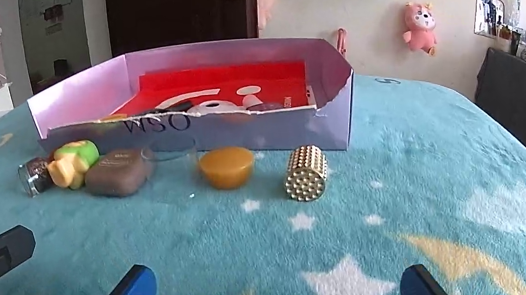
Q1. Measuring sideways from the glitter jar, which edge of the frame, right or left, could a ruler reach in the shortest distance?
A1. left

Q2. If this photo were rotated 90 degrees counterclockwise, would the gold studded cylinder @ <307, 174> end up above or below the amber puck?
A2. above

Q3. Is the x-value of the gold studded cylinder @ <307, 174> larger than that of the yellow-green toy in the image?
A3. yes

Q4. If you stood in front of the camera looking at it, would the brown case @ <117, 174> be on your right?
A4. yes

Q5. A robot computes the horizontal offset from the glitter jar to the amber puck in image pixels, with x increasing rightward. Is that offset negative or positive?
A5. positive

